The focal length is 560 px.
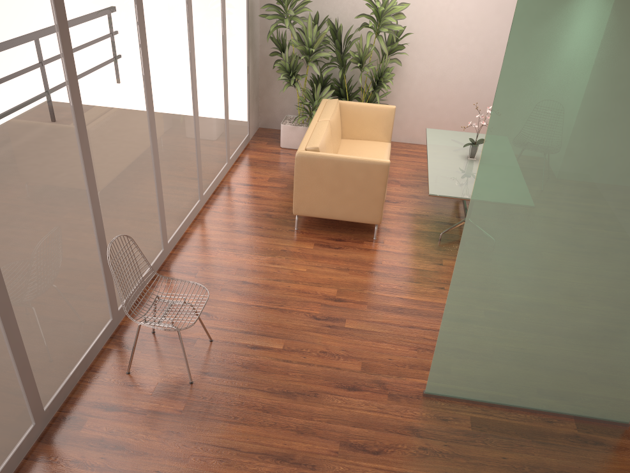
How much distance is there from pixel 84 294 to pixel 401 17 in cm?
491

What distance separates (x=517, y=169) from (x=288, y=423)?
1.98m

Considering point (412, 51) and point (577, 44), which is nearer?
point (577, 44)

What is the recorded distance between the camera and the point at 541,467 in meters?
3.24

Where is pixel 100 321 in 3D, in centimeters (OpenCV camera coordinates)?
(-149, 59, 386)

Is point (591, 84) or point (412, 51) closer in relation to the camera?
point (591, 84)

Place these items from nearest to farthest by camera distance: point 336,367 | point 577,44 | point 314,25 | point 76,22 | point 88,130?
1. point 577,44
2. point 76,22
3. point 88,130
4. point 336,367
5. point 314,25

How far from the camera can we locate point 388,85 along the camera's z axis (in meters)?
7.06

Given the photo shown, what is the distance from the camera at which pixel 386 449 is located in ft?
10.8

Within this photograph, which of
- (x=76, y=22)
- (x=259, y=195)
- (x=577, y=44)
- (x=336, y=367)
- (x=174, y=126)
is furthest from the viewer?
(x=259, y=195)

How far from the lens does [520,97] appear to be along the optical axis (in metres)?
2.74

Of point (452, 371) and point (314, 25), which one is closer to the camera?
point (452, 371)

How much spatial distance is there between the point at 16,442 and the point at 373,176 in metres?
3.55

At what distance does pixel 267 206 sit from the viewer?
6.03 m

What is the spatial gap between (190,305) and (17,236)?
3.83 feet

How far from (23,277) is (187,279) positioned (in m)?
1.87

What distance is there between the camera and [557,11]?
2554mm

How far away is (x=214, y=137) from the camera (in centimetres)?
607

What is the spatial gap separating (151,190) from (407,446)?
277cm

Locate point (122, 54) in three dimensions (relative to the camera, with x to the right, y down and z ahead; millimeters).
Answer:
(-1273, -1195, 3857)

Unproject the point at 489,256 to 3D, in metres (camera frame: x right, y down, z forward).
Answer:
(0.97, 0.11, 3.15)

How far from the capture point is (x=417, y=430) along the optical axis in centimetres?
344

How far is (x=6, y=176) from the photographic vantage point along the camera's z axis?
275 cm
